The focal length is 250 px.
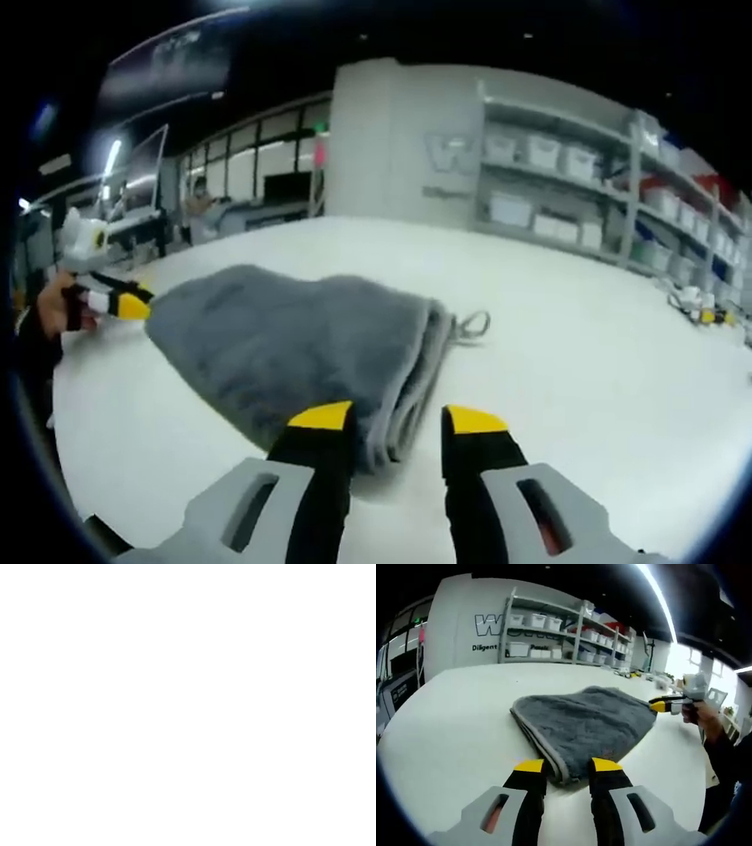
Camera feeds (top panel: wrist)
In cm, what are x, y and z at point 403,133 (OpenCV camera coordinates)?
(13.6, -188.7, 250.2)

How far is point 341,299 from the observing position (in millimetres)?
226

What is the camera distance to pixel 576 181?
153.6 cm

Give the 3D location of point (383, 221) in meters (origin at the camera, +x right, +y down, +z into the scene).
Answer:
(-0.037, -0.323, 1.084)

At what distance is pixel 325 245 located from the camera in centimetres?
59.2

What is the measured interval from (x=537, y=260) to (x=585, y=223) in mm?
2066

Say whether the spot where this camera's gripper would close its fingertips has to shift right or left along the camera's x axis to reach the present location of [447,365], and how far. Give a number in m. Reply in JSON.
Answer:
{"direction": "right", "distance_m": 0.037}

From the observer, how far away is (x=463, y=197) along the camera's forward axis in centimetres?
260.6

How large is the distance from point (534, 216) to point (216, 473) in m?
2.665

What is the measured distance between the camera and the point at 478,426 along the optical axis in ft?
0.256

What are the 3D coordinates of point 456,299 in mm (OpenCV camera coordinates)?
(90, 7, 342)

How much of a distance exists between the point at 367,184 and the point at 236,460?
10.072ft

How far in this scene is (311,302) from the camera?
0.219m

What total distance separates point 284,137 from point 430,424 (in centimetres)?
494.6

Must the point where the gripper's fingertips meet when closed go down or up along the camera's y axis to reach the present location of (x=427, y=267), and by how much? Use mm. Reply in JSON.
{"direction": "up", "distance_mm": 106}

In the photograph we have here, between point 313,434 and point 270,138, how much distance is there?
516.9 centimetres

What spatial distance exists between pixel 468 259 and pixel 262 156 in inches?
194.73

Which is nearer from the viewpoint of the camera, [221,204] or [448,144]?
[221,204]

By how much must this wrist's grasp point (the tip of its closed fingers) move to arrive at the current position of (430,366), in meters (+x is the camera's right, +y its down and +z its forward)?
(0.016, -0.004, 0.045)

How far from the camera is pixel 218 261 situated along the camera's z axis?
45.0cm

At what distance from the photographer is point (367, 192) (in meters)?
2.851

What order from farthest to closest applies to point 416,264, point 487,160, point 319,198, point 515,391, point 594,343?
point 319,198 → point 487,160 → point 416,264 → point 594,343 → point 515,391

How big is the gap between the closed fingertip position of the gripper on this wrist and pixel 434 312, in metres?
0.113

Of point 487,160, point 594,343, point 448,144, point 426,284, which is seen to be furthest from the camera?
point 448,144

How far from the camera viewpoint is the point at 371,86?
7.504 ft

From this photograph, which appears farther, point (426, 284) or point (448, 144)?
point (448, 144)
